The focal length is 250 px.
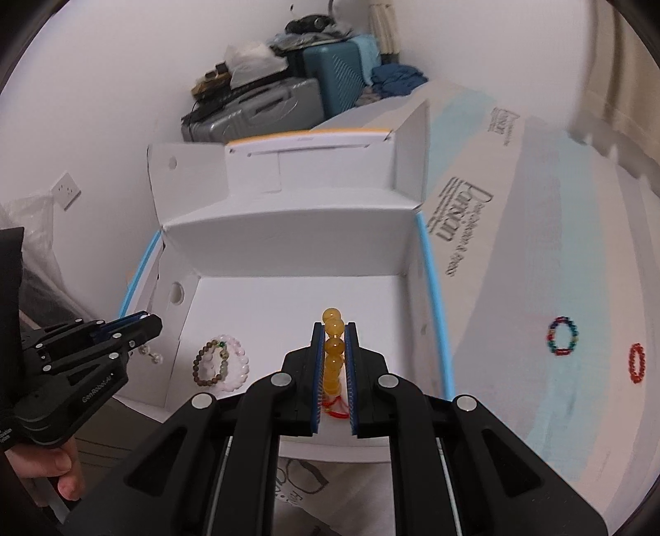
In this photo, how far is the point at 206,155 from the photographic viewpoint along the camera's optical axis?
391 mm

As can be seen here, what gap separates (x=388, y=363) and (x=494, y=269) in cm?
22.3

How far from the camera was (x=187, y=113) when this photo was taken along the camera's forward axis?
2.093 feet

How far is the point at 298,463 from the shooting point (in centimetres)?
22.3

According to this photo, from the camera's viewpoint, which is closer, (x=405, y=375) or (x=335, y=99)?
(x=405, y=375)

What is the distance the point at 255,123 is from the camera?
24.20 inches

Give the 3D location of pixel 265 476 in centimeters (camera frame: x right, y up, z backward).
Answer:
(-1.5, -4.4, -3.9)

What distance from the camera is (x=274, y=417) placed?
61 mm

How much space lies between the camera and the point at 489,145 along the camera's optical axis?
1.879ft

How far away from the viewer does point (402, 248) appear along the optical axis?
11.85 inches

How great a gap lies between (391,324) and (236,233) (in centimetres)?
22.3

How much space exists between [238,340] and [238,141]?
0.39 meters

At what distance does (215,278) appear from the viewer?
373mm

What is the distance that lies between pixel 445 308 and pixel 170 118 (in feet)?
3.07

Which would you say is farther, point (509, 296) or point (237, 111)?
point (237, 111)

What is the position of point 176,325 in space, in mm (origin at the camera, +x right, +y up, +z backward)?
(-235, -82, -311)

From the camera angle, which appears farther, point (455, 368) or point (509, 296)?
point (509, 296)

